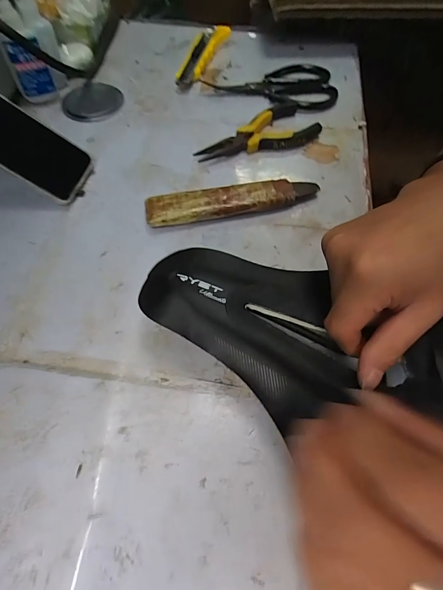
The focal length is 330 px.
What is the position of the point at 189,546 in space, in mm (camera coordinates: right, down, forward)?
(-22, 169, 223)

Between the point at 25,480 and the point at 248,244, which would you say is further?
the point at 248,244

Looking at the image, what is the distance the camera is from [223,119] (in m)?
0.44

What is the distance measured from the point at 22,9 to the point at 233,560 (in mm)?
617

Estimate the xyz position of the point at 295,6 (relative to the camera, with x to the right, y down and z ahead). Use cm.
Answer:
(10.3, -40.2, 46.1)

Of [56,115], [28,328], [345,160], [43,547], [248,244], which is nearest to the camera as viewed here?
[43,547]

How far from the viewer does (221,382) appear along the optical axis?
27.5 centimetres

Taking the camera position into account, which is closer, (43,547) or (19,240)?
(43,547)

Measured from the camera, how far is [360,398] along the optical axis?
0.519 ft

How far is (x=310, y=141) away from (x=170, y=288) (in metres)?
0.29

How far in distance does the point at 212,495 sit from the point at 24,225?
0.32m

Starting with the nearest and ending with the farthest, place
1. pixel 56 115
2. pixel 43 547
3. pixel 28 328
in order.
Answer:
pixel 43 547 → pixel 28 328 → pixel 56 115

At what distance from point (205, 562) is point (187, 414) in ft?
0.31

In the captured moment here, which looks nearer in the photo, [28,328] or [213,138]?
[28,328]

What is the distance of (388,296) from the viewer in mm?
189

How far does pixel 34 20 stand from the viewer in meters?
0.42

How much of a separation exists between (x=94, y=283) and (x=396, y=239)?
26.1cm

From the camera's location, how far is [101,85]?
48.6 cm

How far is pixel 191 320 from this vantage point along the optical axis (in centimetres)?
23.7

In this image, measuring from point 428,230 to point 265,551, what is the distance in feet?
0.76

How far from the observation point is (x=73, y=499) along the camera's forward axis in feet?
0.77

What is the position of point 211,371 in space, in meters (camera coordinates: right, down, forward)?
(-0.008, 0.065, 0.279)

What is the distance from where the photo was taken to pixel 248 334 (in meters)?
0.24
